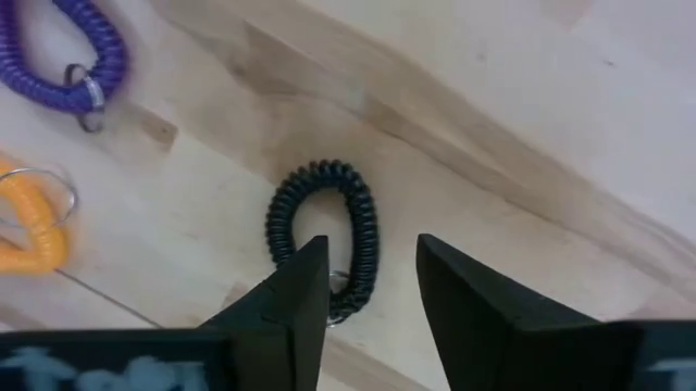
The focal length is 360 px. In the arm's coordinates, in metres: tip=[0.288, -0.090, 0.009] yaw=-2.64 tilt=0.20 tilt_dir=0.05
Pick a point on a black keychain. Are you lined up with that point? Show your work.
Black keychain: at (364, 239)
Spot straight below the gripper: (385, 229)
Offset right in the image ≈ -0.007 m
Offset up in the image ≈ -0.002 m
Image right, in the arm's axes = (cos(yaw), sin(yaw)) = (cos(-2.64), sin(-2.64)) = (-0.877, -0.481)
Image up, in the arm's axes = (-sin(yaw), cos(yaw)) = (0.481, -0.877)
Move = offset right × image right + offset up × image up = -0.007 × (-0.877, -0.481) + (-0.002) × (0.481, -0.877) = (0.005, 0.005) m
Target = tip + move = (0.288, -0.090) + (0.005, 0.005) = (0.293, -0.085) m
Distance to move = √(0.005² + 0.005²) = 0.007 m
Lined up (within 0.02 m)? 0.007 < 0.02, so yes
